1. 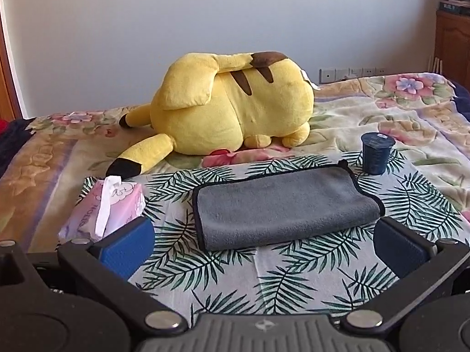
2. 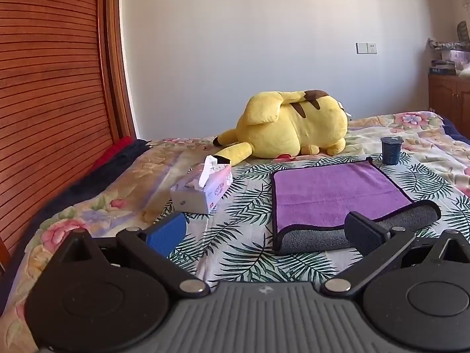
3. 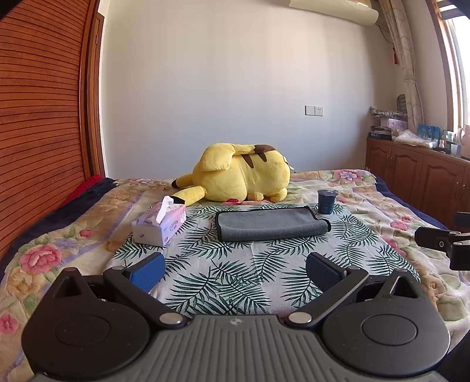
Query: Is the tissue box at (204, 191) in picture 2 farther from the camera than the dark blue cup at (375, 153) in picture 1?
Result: No.
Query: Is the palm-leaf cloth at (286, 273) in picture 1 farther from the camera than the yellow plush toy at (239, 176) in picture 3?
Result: No.
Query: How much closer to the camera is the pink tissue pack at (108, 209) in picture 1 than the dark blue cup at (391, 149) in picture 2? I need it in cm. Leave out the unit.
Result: 15.6
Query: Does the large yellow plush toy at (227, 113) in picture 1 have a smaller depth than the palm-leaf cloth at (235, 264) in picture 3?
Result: No.
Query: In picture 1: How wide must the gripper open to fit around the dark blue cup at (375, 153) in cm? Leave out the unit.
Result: 5.5
